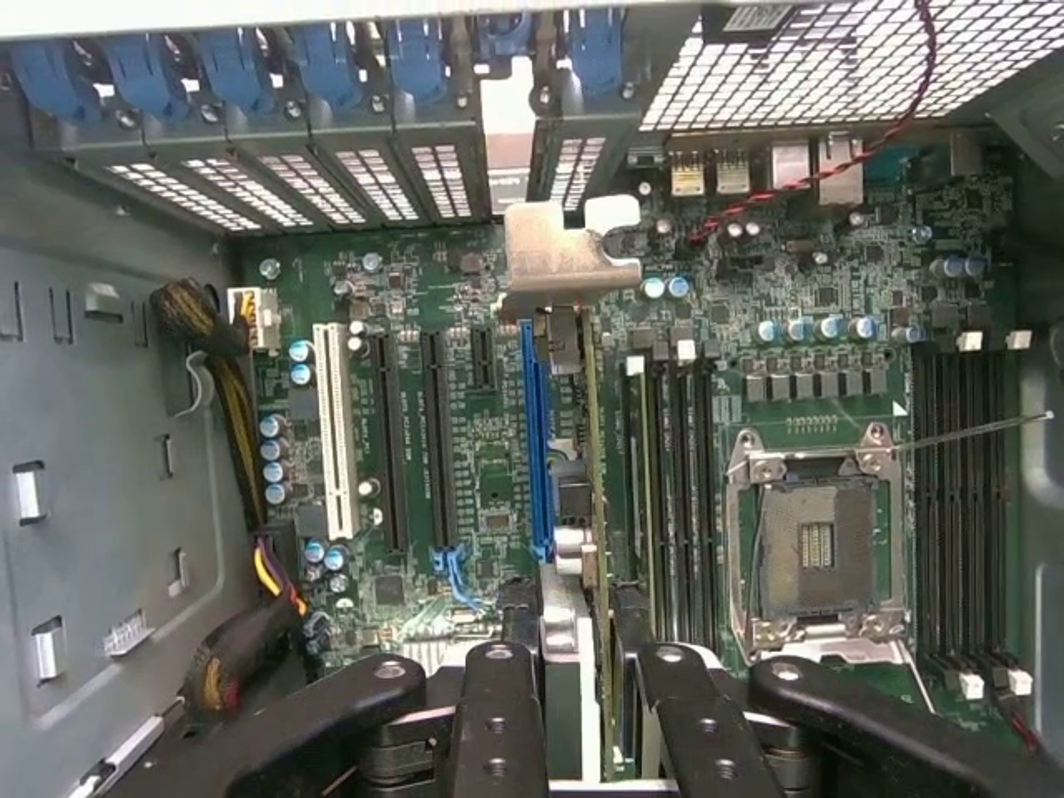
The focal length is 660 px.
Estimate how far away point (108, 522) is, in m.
0.181
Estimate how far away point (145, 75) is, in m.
0.143
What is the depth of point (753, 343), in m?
0.273
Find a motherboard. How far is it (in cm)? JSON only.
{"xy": [449, 441], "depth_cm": 26.9}
